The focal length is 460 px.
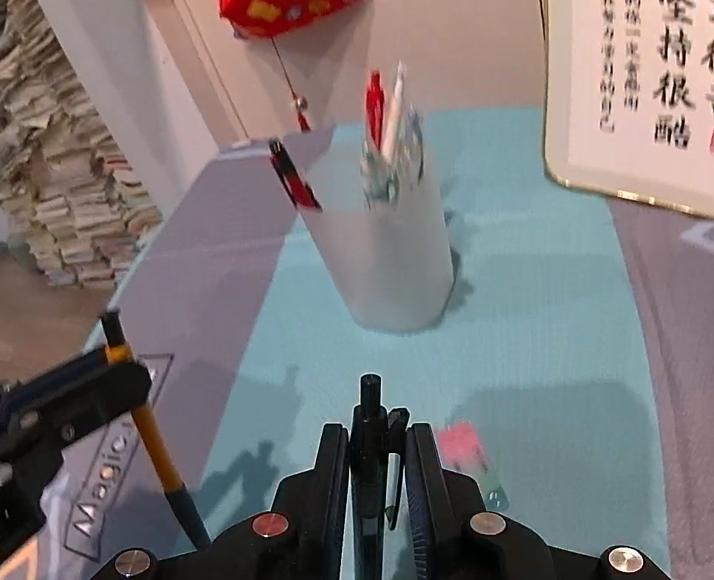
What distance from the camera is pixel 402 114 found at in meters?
0.184

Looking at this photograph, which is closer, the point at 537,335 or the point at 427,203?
the point at 427,203

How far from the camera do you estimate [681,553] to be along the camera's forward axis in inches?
5.41

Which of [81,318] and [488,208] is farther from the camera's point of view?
[81,318]

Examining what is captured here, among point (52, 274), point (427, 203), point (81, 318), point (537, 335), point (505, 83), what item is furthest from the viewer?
point (52, 274)

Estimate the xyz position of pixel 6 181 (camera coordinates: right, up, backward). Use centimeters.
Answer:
(-111.7, 36.6, -110.4)

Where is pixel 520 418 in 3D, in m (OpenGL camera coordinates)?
(0.082, -0.064, -0.212)

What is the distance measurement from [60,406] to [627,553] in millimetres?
153

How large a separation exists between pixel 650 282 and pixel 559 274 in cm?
6.1

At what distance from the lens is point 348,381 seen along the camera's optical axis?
0.258 m

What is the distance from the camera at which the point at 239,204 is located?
42.8 centimetres

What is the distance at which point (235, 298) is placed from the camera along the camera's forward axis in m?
0.337

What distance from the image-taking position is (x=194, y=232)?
0.420 meters

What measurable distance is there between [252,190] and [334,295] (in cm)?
19.0

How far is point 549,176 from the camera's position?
1.082ft

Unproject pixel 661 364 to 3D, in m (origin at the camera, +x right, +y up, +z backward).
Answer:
(0.164, -0.038, -0.204)

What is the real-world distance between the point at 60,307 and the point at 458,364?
1.660m

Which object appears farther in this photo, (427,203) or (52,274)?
(52,274)

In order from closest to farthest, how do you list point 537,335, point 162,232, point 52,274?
point 537,335 < point 162,232 < point 52,274

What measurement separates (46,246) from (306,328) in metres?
1.498

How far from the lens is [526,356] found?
9.26 inches

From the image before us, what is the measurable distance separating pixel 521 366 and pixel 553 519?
0.281ft

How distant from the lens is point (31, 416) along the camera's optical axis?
0.107m
